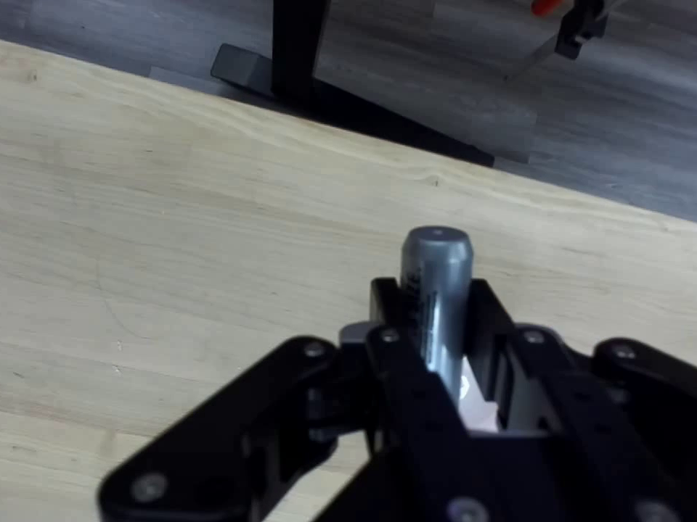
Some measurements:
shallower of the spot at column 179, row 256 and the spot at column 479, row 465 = The spot at column 479, row 465.
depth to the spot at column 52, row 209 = 0.35 m.
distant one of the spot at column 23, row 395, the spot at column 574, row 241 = The spot at column 574, row 241.
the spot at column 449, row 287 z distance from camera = 0.16 m.
